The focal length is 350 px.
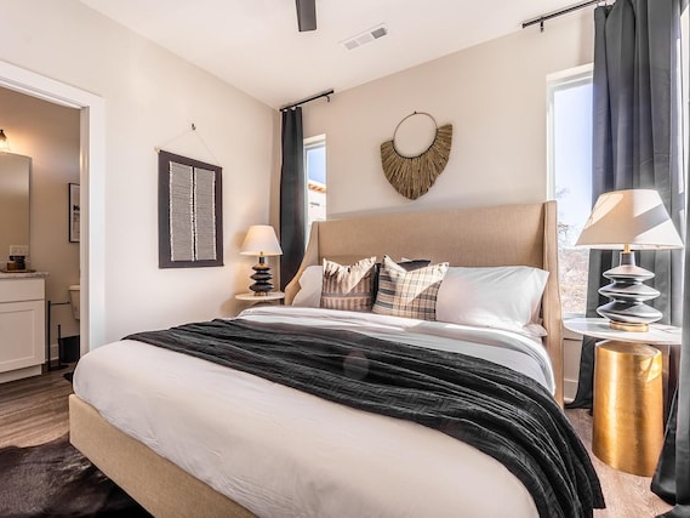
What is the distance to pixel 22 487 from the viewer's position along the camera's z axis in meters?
1.53

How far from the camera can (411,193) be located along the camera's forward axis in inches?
119

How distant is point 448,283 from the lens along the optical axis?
209cm

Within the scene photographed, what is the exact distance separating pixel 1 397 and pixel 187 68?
2975 mm

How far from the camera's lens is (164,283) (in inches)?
113

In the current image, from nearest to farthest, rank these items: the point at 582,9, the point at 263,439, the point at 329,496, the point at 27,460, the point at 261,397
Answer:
the point at 329,496, the point at 263,439, the point at 261,397, the point at 27,460, the point at 582,9

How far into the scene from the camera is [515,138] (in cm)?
261

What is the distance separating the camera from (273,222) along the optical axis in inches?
153

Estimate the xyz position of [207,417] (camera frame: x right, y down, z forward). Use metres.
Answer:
(-0.39, 0.45, 0.98)

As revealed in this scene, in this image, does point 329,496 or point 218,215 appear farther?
point 218,215

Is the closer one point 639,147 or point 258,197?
point 639,147

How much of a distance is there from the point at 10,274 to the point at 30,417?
4.37ft

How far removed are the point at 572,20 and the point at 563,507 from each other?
115 inches

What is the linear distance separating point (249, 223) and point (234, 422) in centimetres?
296

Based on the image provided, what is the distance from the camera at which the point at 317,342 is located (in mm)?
1435

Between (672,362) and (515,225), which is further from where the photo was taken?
(515,225)

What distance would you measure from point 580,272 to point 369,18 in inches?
91.6

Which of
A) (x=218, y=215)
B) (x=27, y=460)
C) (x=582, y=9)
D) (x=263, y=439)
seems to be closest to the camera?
(x=263, y=439)

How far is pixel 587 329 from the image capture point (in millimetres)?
1820

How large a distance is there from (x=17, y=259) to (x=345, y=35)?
3.47 m

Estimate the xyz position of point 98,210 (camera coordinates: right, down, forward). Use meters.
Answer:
(-1.71, -0.34, 2.41)

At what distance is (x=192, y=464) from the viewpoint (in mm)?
979

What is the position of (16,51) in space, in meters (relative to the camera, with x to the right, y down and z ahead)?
(-1.95, -1.23, 2.05)
